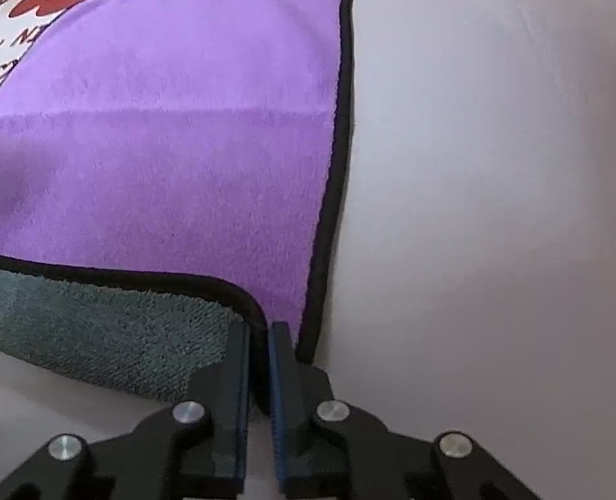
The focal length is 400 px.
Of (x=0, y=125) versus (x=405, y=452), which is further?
(x=0, y=125)

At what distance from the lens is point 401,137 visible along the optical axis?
19.9 cm

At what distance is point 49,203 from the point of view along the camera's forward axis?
7.29 inches

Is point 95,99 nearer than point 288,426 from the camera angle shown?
No

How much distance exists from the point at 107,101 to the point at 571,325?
289mm

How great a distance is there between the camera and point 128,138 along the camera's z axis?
203 millimetres

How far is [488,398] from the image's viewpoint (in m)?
0.14

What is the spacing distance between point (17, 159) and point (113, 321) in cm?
15.8

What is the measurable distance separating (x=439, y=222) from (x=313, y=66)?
12.1 cm

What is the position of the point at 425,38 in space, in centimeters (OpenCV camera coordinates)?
(8.5, -14.3, 23.9)

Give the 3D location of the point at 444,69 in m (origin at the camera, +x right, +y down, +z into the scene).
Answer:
(0.089, -0.111, 0.224)

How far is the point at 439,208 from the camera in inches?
7.10

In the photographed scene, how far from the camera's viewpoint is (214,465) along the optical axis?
64 mm

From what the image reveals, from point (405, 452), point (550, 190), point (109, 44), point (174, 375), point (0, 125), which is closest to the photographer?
point (405, 452)

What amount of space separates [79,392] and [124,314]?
5.2 centimetres

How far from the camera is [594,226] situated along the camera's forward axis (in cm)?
17.3

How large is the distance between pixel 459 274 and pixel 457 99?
11.0 cm

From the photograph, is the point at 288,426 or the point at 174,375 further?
the point at 174,375

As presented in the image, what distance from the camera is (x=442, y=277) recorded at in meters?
0.17

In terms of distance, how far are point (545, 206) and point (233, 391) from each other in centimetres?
17.7

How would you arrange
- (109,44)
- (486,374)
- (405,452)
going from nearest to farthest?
1. (405,452)
2. (486,374)
3. (109,44)

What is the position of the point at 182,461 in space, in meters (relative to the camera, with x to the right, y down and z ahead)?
(-0.022, 0.040, 0.064)

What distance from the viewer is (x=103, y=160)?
19.7 centimetres
